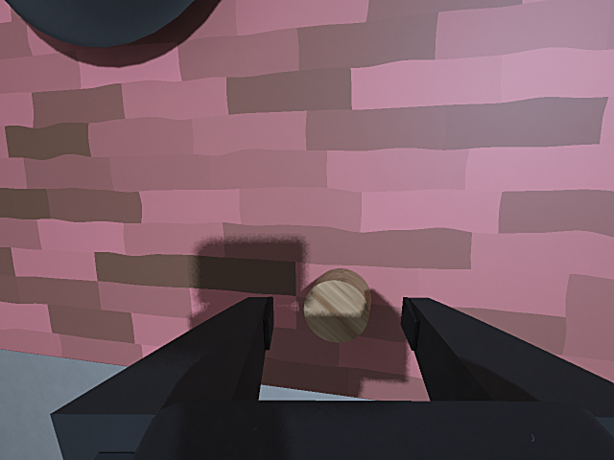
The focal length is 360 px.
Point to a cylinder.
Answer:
(338,306)

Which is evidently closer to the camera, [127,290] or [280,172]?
[280,172]

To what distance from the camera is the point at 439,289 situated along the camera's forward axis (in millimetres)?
184

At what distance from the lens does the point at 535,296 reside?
173mm

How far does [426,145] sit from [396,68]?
0.039 metres

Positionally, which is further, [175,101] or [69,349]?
[69,349]

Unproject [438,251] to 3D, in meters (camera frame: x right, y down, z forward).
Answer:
(0.067, 0.011, 0.181)

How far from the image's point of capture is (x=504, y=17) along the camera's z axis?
0.517 feet

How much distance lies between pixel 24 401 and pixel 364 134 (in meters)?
2.028

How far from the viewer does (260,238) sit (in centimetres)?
20.2

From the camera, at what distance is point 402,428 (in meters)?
0.050

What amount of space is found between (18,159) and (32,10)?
3.62 inches

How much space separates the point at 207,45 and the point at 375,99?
9.5 cm

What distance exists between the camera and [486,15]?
0.522 feet

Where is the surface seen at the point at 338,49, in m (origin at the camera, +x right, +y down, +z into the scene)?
(0.015, -0.089, 0.176)

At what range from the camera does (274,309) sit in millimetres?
207

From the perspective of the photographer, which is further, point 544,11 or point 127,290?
point 127,290

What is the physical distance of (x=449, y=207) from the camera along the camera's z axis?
0.176 metres
